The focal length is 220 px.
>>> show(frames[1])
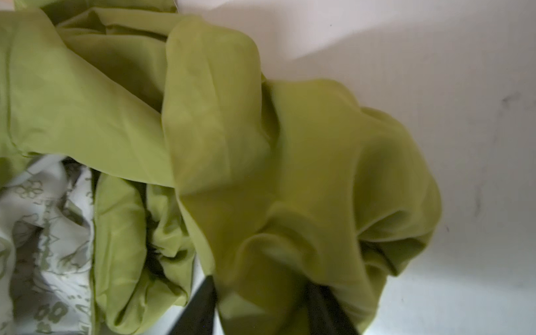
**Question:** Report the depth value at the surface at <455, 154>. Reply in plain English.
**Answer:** 4.6 in.

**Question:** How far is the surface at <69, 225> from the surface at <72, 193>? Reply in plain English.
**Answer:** My estimate is 0.9 in.

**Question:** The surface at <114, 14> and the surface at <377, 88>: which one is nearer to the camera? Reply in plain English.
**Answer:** The surface at <377, 88>.

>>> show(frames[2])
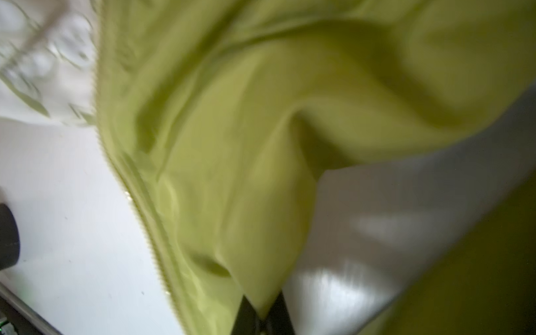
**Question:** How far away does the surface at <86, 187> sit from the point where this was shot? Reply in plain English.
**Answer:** Somewhere near 8.2 in.

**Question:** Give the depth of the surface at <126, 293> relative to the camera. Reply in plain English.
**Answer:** Around 7.8 in.

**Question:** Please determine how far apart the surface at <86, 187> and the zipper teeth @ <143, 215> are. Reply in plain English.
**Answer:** About 3.6 in, straight-line.

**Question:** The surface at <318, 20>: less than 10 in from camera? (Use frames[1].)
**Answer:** Yes

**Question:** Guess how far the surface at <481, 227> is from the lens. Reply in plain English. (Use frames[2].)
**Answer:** 3.7 in, roughly.

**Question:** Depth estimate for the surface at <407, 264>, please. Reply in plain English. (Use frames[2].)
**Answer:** The depth is 4.3 in.

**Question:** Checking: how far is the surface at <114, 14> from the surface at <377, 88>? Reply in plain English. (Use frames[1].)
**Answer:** I'd say 7.7 in.

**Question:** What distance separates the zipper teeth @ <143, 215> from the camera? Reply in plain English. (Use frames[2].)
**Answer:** Maybe 6.5 in.

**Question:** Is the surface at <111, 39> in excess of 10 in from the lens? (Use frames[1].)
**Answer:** No

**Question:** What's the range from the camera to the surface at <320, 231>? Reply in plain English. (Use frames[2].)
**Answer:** The depth is 4.8 in.

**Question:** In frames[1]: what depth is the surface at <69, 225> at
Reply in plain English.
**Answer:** 6.3 in from the camera.

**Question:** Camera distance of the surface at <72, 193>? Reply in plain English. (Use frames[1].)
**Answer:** Around 6.5 in.

